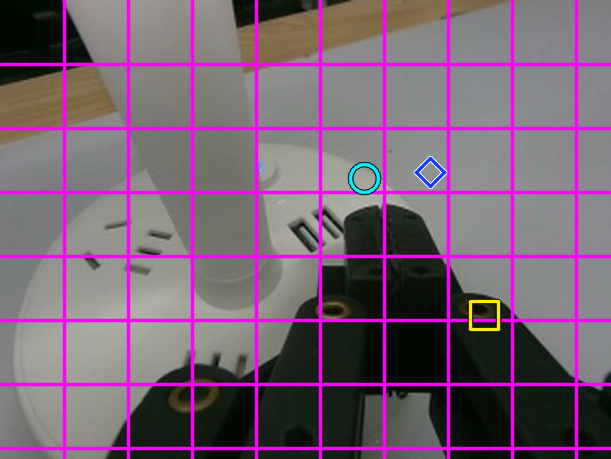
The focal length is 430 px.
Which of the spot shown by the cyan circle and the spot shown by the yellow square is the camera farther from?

The spot shown by the cyan circle

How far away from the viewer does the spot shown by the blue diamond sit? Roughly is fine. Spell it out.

Nineteen centimetres

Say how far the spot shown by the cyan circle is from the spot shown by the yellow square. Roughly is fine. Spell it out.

Eight centimetres

